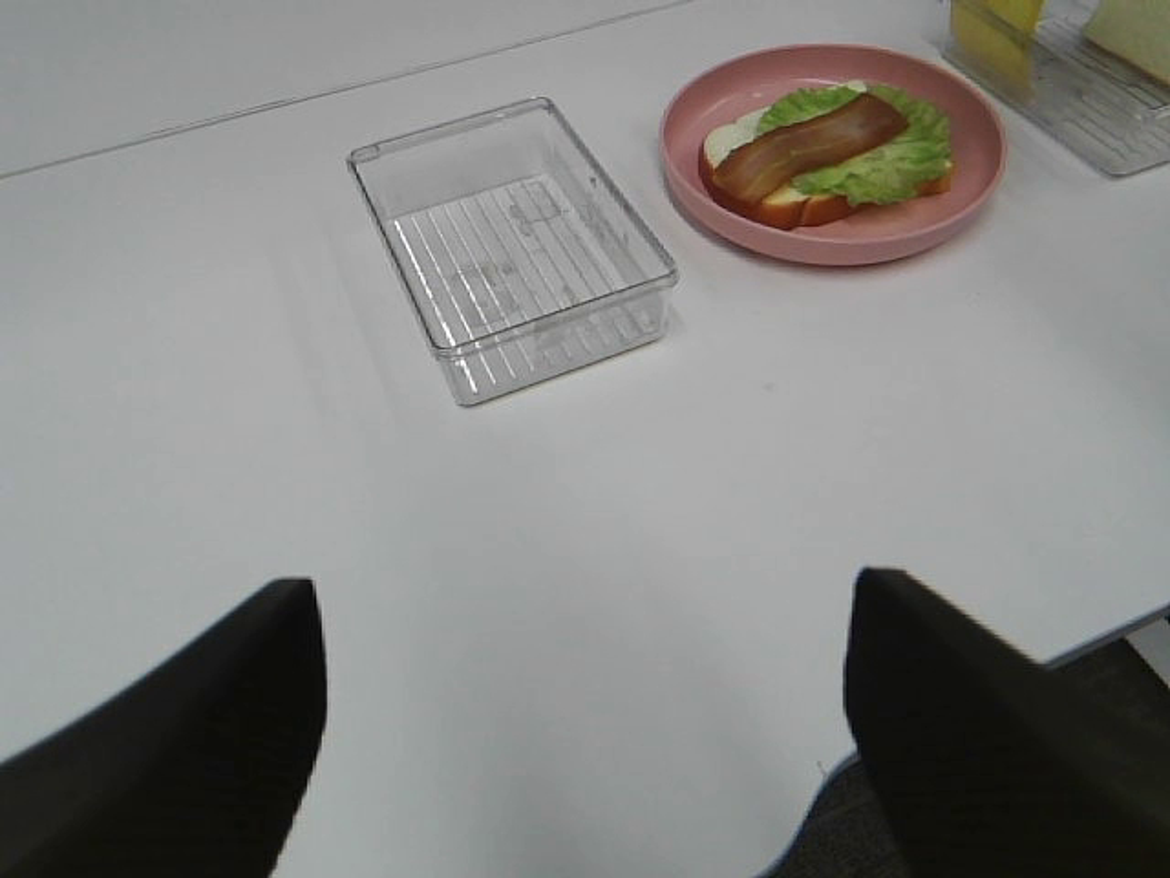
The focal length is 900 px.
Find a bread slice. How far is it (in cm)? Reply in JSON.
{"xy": [787, 209], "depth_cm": 53.3}
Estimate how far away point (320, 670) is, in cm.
11.9
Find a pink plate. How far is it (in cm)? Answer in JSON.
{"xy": [744, 83], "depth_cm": 62.9}
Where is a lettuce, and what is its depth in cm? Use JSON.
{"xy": [887, 174], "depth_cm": 53.9}
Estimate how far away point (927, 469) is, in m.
0.431
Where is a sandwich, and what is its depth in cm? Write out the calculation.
Pixel: (834, 150)
Edge pixels: (704, 185), (948, 120)
Apparent size = √((948 − 704)² + (185 − 120)²) = 253 px
Real size ≈ 15.5 cm
Distance = focal length × real size / apparent size = 900 × 15.5 / 253 = 55.1 cm
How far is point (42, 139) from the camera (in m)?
0.658
